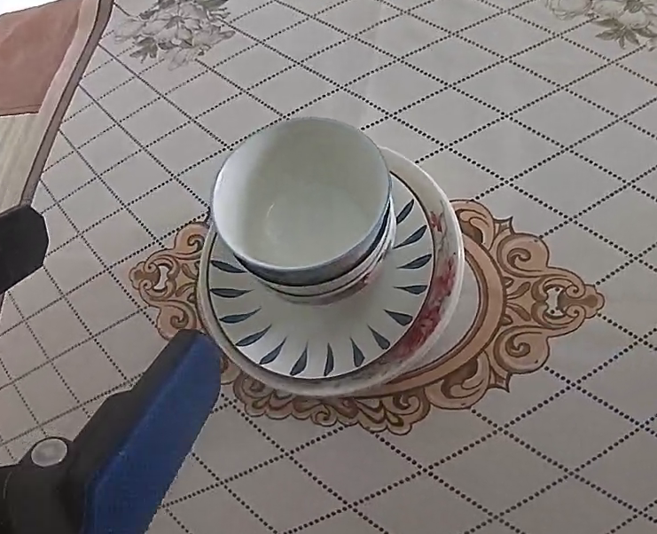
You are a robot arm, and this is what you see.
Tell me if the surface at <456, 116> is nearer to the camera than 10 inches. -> No
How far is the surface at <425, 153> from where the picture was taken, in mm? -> 471
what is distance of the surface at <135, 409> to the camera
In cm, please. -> 9.7
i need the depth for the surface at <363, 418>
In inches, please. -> 16.2
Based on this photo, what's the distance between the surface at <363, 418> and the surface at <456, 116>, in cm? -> 27.6
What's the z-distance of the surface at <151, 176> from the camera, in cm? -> 54.6
